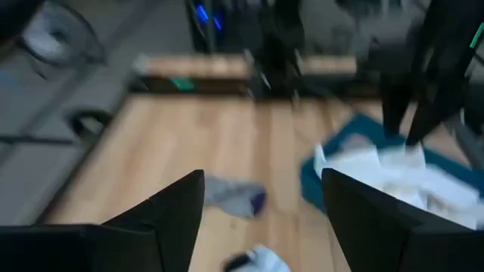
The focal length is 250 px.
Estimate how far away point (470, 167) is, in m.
0.36
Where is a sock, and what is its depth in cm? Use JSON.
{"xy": [237, 196], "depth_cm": 40.8}
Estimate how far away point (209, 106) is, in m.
0.59
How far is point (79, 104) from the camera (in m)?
1.96
